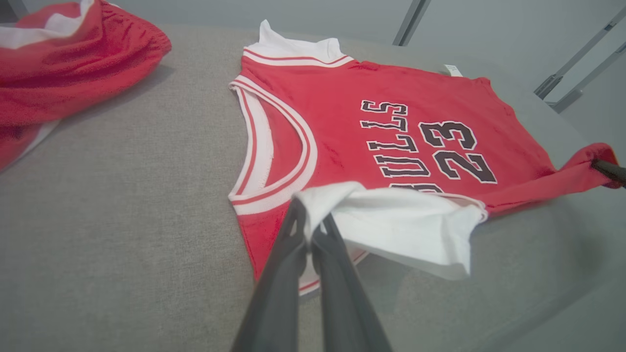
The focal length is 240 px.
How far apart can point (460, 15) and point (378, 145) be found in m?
0.844

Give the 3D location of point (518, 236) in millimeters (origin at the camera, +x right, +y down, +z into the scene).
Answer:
(228, 54, 256)

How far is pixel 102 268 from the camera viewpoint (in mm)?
149

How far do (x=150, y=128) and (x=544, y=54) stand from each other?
5.016 feet

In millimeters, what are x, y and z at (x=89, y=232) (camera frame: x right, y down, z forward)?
(-150, 30, 157)

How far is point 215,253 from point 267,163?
0.280 ft

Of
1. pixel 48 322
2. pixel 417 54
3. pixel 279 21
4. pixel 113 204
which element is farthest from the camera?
pixel 279 21

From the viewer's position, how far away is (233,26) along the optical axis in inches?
24.20

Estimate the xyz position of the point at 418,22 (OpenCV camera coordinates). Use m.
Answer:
(0.342, -0.530, 0.749)

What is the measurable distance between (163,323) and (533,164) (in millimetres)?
434

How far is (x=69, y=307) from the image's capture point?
0.136 m

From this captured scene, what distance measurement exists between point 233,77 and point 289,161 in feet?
0.457

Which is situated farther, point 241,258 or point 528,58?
point 528,58

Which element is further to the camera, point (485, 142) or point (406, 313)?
point (485, 142)

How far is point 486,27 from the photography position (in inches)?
32.55

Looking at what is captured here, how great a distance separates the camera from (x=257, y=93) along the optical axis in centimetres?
25.5

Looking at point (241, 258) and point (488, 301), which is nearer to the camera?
point (241, 258)

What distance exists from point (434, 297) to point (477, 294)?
4.9 centimetres

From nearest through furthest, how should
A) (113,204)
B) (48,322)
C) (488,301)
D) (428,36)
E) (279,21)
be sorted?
(48,322)
(113,204)
(488,301)
(279,21)
(428,36)

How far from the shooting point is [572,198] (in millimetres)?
322

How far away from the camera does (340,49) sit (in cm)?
39.1

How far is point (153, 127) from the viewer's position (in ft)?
0.693

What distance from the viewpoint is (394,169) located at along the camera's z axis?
0.247 meters
